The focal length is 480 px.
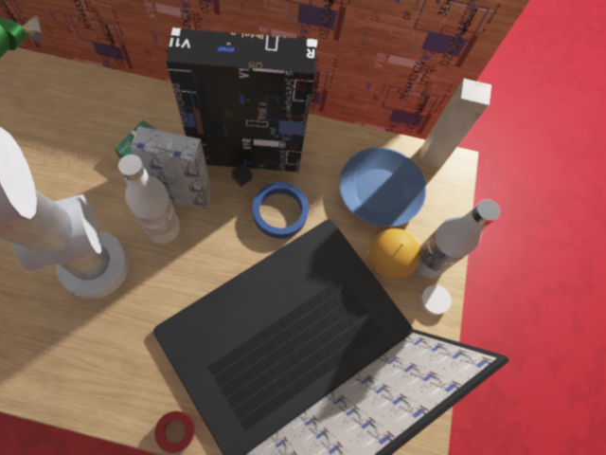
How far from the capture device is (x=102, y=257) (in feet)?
2.405

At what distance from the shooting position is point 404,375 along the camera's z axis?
0.669 m

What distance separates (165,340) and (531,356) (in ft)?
3.789

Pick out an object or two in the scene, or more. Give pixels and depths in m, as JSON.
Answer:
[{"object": "box", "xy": [243, 95], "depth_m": 0.680}, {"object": "laptop", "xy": [314, 357], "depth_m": 0.763}, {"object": "cap", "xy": [435, 300], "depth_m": 0.813}, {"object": "plate", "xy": [383, 187], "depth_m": 0.892}]

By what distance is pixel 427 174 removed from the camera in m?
0.914

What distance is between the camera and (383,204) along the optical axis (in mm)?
880

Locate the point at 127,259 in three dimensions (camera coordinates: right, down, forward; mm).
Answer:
(-296, 53, 792)

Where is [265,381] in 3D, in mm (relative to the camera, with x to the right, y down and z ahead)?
(-59, 240, 744)

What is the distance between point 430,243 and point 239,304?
1.056 ft

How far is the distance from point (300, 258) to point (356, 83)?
572 millimetres

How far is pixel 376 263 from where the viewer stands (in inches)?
31.13

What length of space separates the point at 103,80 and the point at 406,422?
0.815 meters

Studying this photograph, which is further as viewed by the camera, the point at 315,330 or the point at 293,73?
the point at 315,330

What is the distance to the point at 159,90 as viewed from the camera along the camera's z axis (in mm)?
930

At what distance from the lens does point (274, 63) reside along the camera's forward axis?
2.074ft

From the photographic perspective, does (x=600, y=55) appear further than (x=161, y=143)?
Yes

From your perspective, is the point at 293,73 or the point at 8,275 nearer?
the point at 293,73

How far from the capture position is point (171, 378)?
0.744 meters
